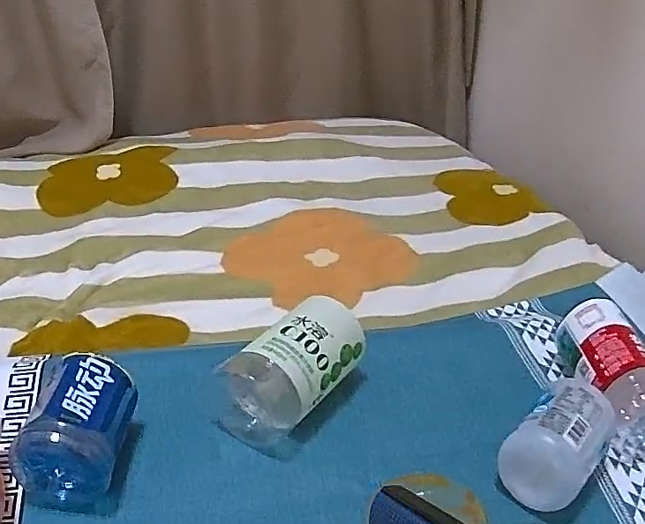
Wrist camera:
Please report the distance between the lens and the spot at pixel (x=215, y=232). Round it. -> About 3 ft
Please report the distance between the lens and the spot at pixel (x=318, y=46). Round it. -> About 5 ft
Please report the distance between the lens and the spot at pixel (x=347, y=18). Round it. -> About 5 ft
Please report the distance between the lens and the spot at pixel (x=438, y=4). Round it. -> About 5 ft
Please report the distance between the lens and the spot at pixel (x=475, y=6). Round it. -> About 5 ft
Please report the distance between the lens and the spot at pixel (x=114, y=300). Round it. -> About 3 ft
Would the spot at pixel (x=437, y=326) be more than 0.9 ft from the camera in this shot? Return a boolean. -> True
